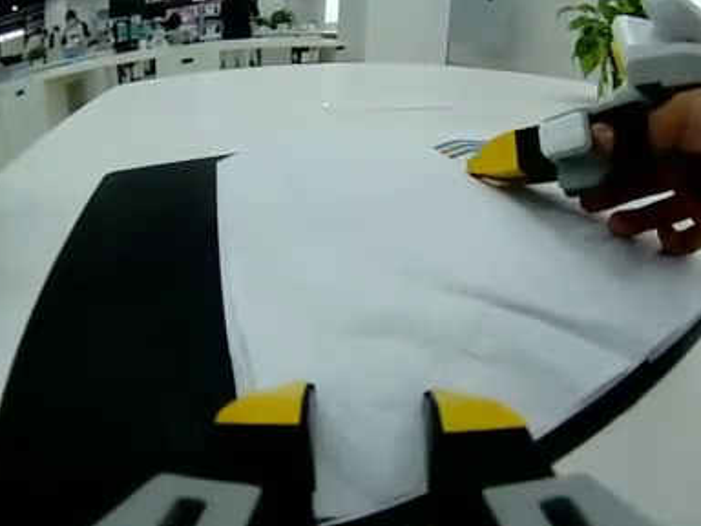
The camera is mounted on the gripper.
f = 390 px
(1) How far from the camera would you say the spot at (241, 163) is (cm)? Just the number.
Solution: 30.7
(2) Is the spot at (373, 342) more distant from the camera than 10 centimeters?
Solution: yes
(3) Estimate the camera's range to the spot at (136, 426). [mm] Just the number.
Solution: 112
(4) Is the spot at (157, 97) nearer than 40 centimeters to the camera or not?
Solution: no
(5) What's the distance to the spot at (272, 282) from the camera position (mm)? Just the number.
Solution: 179
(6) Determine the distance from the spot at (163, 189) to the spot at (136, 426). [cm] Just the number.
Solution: 20.4
